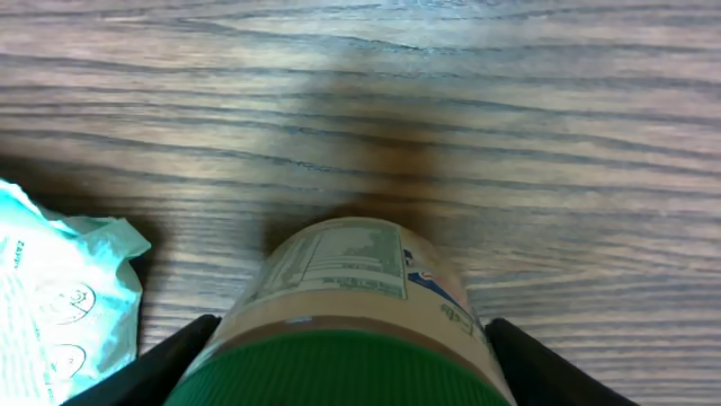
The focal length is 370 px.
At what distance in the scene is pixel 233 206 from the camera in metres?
0.12

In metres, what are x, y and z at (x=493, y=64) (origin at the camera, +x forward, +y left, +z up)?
(0.101, -0.038, 0.038)

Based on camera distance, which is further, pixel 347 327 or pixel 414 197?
pixel 414 197

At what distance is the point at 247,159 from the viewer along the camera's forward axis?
11.2 centimetres

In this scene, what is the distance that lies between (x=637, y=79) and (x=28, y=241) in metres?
0.16

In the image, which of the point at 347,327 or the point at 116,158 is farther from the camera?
the point at 116,158

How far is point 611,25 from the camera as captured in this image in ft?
0.32

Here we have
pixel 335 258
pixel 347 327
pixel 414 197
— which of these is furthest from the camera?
pixel 414 197

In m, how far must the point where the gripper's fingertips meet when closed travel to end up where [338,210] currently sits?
0.04

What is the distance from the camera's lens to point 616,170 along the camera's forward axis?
0.11 meters

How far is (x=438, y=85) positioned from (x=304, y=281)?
0.07m

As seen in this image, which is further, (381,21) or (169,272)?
(169,272)

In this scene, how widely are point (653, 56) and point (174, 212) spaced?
0.15 m

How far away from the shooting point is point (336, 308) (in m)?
0.07

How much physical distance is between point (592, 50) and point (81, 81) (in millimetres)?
148

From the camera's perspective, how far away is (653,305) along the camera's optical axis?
0.12 meters

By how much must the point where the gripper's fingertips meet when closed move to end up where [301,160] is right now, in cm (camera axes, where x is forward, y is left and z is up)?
(1.6, 1.7, 4.7)

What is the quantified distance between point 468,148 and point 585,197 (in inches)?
1.53

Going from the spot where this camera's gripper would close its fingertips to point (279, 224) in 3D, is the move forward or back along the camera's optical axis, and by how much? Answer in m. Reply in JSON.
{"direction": "forward", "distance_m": 0.021}

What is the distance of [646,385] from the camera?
0.12 metres

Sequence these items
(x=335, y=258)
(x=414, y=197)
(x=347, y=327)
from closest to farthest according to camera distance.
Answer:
(x=347, y=327)
(x=335, y=258)
(x=414, y=197)

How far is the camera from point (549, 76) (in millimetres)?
101

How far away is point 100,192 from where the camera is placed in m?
0.12

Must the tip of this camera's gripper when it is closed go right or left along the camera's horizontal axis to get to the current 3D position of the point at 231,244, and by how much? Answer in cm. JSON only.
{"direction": "left", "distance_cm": 4.1}

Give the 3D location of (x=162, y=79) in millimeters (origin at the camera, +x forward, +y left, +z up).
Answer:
(107, 57, 36)

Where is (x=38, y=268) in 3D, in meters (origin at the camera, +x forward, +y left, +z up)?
(0.090, 0.079, -0.017)

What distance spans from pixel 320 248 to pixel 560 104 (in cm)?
7.8
